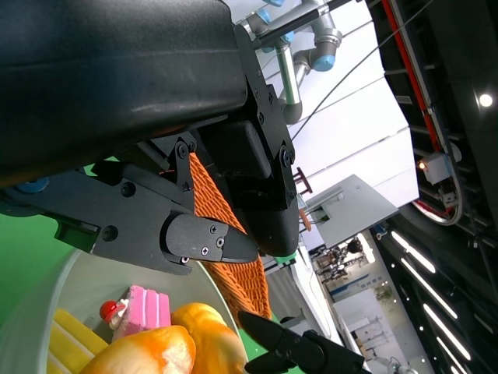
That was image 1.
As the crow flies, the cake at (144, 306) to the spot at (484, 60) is 3.96 metres.
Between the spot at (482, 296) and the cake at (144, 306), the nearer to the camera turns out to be the cake at (144, 306).
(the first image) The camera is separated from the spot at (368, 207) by 1.39 metres.
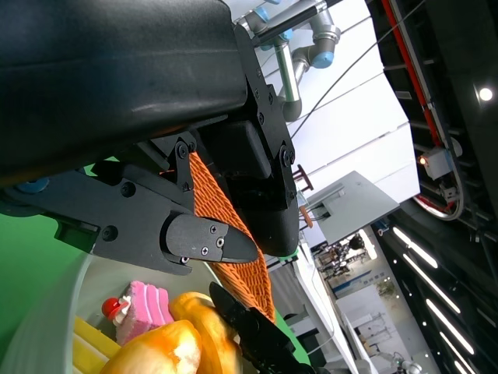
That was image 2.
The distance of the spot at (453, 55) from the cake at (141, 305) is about 4.23 metres.
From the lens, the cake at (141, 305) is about 0.21 metres away.
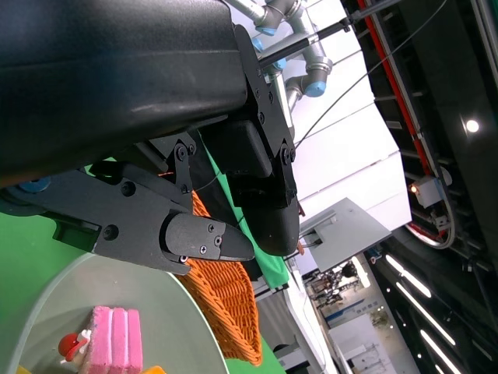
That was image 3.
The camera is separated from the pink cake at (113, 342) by 0.19 metres.
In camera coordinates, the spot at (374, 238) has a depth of 1.30 metres.
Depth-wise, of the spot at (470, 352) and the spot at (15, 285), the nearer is the spot at (15, 285).
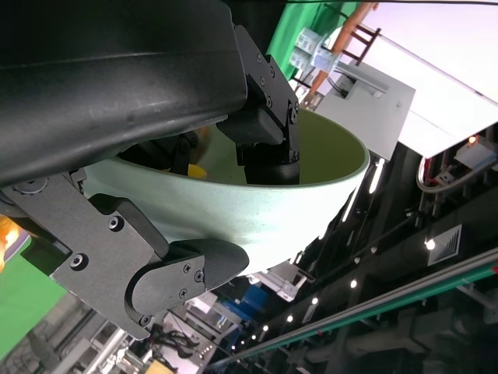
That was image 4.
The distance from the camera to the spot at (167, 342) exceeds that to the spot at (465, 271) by 2.30 metres.
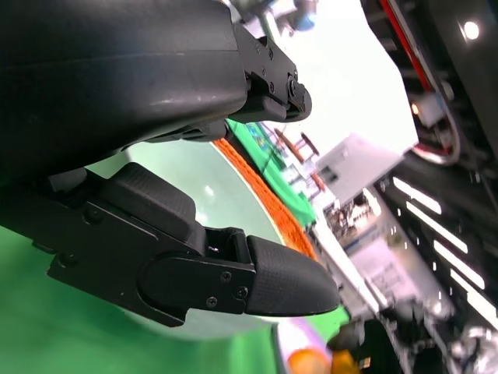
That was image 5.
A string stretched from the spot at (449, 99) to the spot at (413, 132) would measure 2.87 metres.
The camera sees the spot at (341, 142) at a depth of 1.69 metres.
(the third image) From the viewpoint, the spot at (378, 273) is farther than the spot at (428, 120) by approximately 1.54 metres.
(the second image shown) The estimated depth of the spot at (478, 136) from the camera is 3.80 metres.
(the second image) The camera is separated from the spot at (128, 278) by 0.24 metres.
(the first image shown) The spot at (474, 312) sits 5.33 metres from the camera.
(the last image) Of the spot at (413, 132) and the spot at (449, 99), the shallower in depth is the spot at (413, 132).
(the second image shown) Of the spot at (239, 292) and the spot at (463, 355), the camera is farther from the spot at (463, 355).
